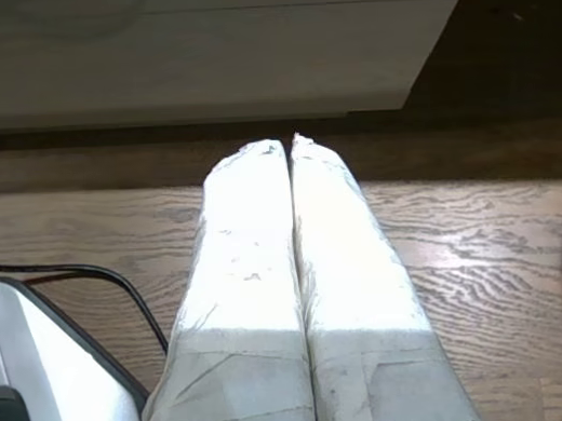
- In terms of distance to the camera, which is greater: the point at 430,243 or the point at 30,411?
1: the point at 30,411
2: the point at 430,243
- 2
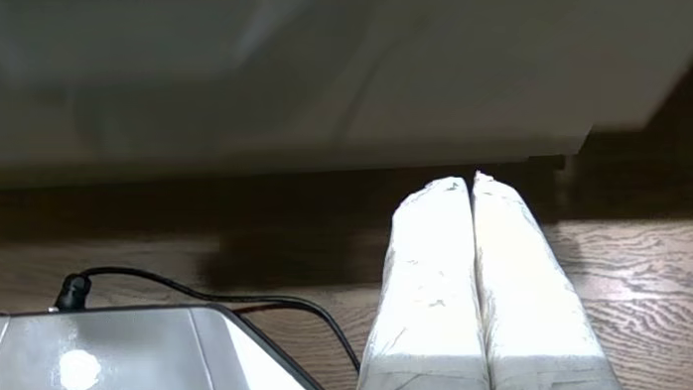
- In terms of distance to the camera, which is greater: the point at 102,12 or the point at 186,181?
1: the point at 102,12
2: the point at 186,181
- 2
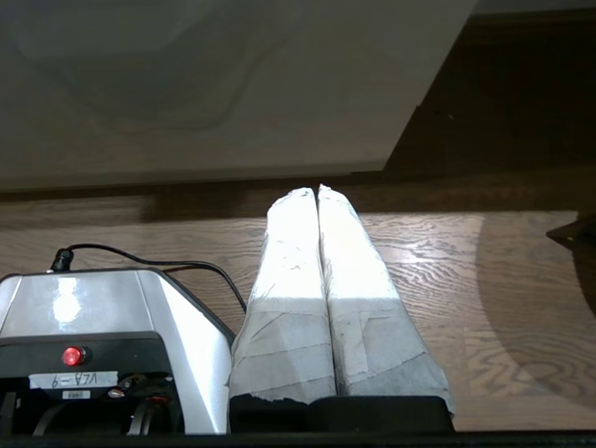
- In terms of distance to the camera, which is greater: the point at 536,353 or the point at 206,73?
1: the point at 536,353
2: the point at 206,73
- 1
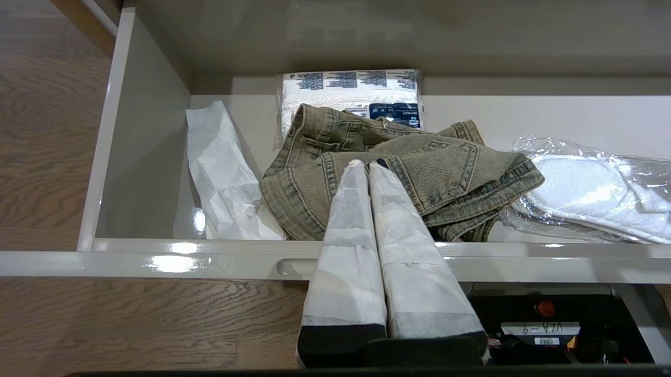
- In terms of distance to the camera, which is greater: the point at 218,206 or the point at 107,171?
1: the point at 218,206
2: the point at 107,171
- 1
